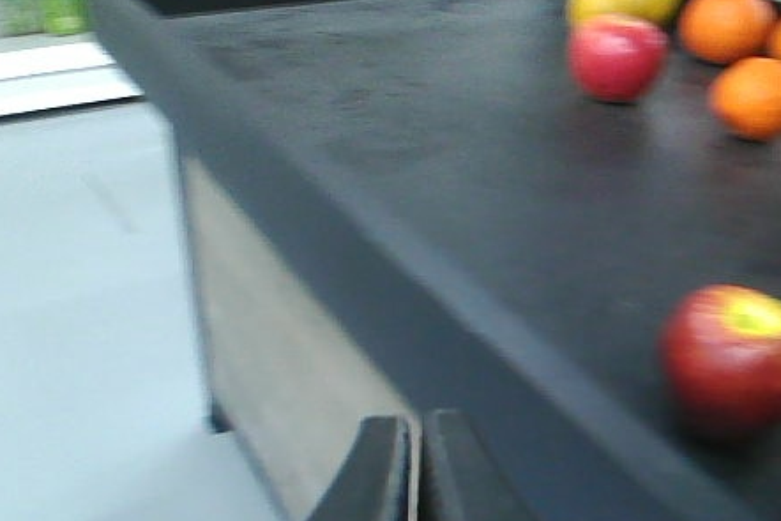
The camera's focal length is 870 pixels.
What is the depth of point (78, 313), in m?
1.798
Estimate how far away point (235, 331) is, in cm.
120.8
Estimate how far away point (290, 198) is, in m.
0.676
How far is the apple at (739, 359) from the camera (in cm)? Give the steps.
Actual size ≈ 8.3 cm
Edge pixels: (739, 286), (739, 440)
Size in the image = 440 − 286 = 154 px
Depth = focal length × actual size ÷ size in the image = 870 × 8.3 ÷ 154 = 46.9 cm
